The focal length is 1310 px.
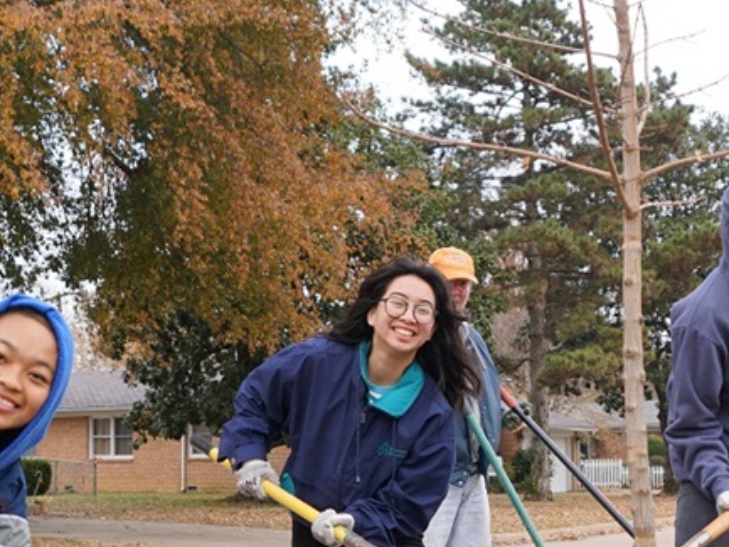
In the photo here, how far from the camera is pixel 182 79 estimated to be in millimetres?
12935

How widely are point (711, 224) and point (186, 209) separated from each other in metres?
17.8

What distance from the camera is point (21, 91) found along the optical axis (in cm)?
1219

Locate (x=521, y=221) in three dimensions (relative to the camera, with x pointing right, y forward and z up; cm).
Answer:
(359, 3001, 119)

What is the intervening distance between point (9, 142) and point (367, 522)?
795 cm

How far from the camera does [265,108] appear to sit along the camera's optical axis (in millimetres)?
14304

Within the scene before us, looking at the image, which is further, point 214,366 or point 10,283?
point 214,366

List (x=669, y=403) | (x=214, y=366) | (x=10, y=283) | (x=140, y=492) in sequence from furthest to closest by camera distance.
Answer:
(x=140, y=492), (x=214, y=366), (x=10, y=283), (x=669, y=403)

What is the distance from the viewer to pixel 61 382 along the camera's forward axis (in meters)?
3.18

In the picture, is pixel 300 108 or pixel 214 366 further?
pixel 214 366

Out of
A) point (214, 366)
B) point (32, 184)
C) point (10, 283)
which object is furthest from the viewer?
point (214, 366)

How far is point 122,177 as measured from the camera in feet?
49.9

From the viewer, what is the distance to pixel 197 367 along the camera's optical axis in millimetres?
26373

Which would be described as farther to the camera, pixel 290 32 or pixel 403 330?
pixel 290 32

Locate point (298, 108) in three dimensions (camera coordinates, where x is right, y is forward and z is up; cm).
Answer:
(-69, 1463, 178)

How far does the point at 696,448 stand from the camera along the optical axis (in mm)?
4163

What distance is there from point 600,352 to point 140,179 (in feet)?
51.5

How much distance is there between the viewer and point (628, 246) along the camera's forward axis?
2.65 metres

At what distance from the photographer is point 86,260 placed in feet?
52.3

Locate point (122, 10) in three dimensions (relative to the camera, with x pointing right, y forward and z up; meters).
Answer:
(-2.09, 12.01, 2.27)

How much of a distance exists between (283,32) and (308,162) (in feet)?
5.59

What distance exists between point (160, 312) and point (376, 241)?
203 inches

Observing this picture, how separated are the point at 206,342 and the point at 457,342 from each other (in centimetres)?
2139
